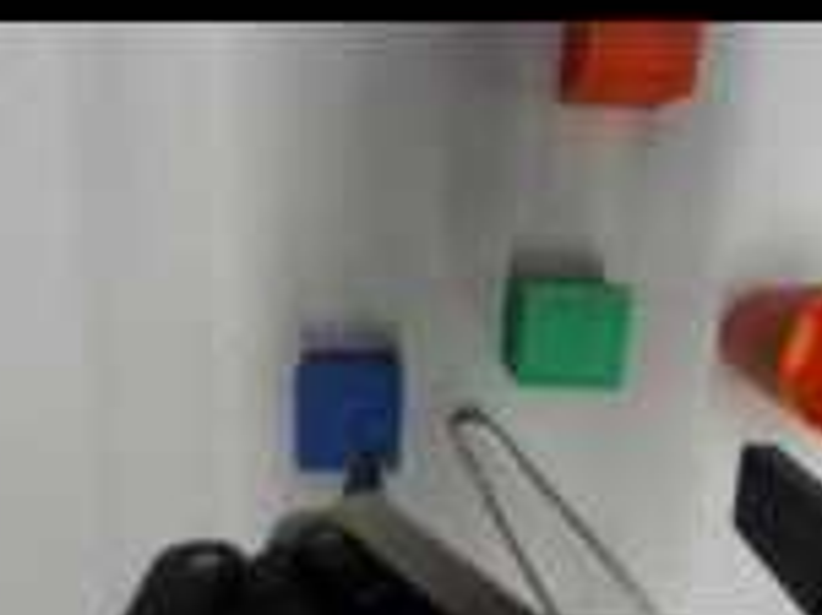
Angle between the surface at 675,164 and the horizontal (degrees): 0
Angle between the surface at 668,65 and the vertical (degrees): 86
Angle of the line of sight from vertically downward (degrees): 7
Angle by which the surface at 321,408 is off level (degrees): 2
